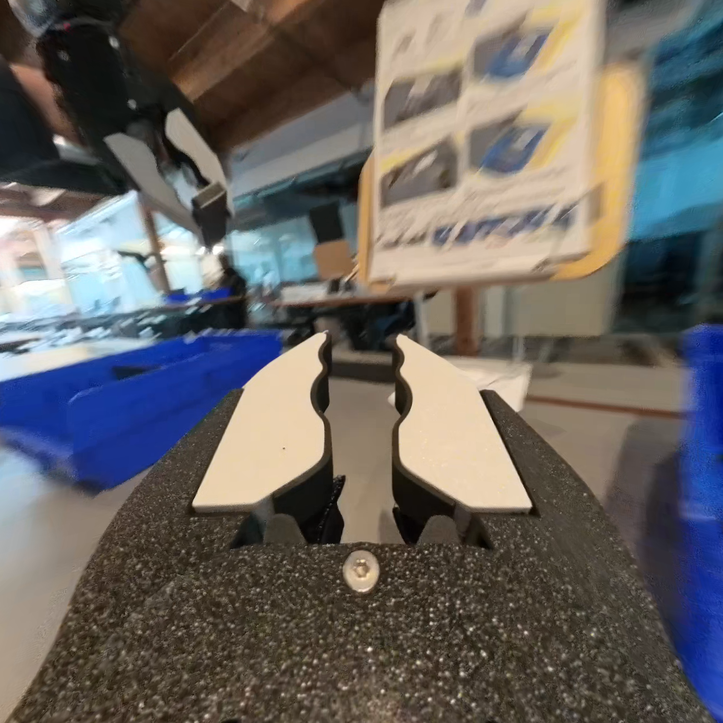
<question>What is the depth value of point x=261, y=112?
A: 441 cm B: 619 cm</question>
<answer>A</answer>
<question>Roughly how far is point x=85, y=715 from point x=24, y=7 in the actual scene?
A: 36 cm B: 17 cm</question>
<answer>A</answer>
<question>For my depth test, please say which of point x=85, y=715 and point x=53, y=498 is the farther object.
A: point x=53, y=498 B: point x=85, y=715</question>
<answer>A</answer>
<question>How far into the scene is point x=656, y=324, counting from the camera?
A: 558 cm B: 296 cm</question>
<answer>B</answer>
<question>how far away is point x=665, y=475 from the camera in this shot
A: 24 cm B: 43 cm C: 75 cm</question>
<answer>A</answer>
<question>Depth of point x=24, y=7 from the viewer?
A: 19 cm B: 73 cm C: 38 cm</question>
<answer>A</answer>
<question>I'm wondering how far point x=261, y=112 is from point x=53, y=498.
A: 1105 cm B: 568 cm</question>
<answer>B</answer>
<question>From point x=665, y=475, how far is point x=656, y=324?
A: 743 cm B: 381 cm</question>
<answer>B</answer>
